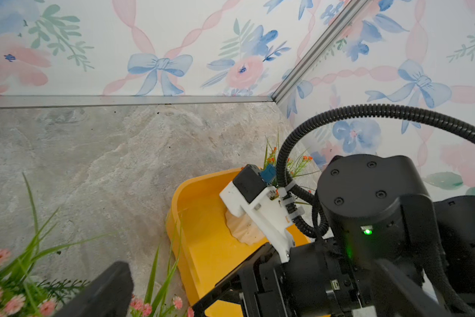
> When the foliage at (50, 24) is dragged toward the photo's centre, which side of it leads, right or left? Return JSON.
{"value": "right"}
> Which direction, left or right, would the foliage at (50, 24) travel in this view if relocated farther from the gripper on the same side? Return JSON.
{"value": "left"}
